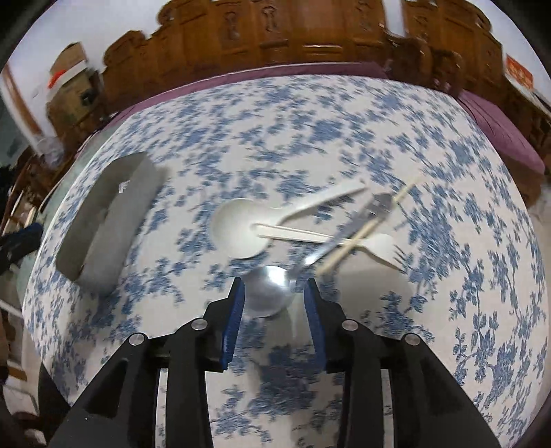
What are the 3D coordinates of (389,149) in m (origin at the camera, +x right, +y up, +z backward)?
(0.156, 0.112, -0.241)

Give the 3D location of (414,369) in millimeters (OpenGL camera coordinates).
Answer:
(48, -47, -49)

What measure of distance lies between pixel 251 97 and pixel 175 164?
0.233 meters

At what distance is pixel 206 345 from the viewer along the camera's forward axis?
67 mm

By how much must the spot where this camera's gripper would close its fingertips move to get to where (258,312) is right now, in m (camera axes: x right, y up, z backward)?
(-0.014, -0.029, -0.036)

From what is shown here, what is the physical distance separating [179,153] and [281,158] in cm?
18.8

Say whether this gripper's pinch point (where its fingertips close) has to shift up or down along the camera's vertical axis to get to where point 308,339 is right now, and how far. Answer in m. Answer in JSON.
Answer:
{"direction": "down", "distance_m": 0.047}

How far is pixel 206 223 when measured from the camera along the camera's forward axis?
0.228 metres

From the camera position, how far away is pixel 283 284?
6.95 inches

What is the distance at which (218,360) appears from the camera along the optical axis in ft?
0.199

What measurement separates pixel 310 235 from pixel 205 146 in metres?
0.237

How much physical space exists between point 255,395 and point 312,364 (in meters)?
0.053

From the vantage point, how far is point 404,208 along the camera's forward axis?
0.634ft

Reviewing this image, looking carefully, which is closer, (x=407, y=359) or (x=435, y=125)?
(x=407, y=359)

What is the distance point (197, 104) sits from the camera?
0.441 meters

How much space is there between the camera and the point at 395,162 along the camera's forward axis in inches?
8.95

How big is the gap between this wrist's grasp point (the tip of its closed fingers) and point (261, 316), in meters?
0.048

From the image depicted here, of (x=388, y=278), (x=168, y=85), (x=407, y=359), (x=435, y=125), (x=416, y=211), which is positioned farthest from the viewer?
(x=168, y=85)

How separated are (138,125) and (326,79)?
1.777ft

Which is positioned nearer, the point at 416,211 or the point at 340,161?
the point at 416,211

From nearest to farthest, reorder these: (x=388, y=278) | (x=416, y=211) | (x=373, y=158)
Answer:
(x=388, y=278) → (x=416, y=211) → (x=373, y=158)

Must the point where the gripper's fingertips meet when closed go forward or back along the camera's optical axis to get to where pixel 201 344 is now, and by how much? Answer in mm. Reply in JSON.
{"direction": "back", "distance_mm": 61}

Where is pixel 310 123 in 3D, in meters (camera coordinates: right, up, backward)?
(0.057, 0.170, -0.297)

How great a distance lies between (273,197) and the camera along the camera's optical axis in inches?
9.05

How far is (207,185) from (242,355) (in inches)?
8.00

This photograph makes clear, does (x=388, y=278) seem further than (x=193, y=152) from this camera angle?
No

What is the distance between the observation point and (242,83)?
0.461m
